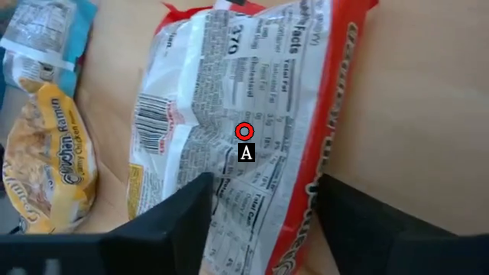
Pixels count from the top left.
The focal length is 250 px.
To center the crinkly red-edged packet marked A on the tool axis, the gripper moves 0.4 inches left and 1.0 inches up.
